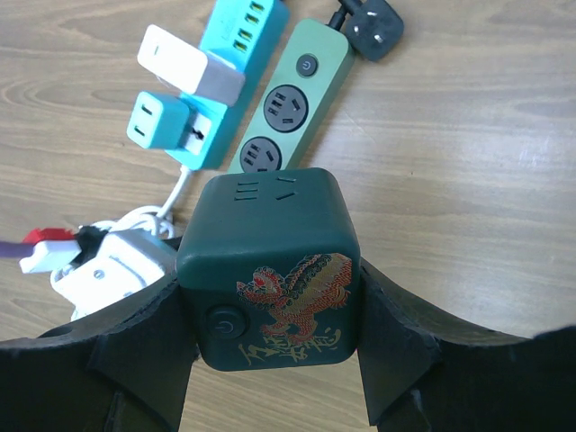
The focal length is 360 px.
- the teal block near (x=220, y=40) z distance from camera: 287 millimetres
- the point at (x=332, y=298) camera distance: 111 millimetres
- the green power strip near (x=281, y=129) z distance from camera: 280 millimetres
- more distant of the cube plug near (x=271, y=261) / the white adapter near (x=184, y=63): The white adapter
